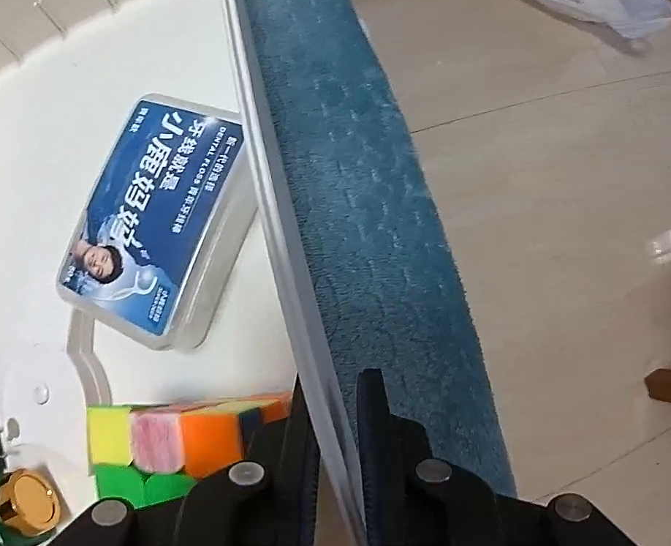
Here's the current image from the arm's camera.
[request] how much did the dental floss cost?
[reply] I can't tell the price from the photo, since no price is visible.
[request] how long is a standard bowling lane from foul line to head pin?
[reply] It's 60 feet, or about 18.3 metres.
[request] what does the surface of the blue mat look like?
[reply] It has a soft, fuzzy texture with a raised, repeating pattern.
[request] Can you measure the colour cube at (x=187, y=443) to the spot at (x=8, y=528)?
[reply] My estimate is 0.134 meters.
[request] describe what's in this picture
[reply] A black gripper straddles the edge of a white surface holding a dental floss box and a colourful puzzle cube, with a blue mat and beige tiled floor beside it.
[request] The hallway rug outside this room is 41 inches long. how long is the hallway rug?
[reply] 41 inches
